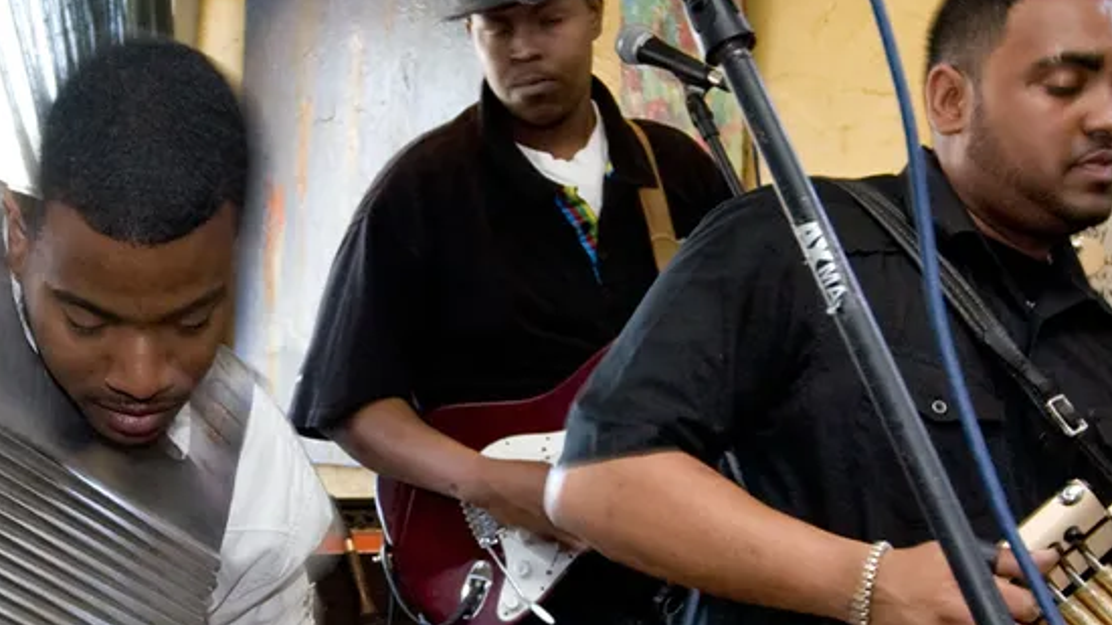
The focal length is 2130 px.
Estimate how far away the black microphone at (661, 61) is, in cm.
197.7
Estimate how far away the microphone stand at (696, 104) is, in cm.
198.0
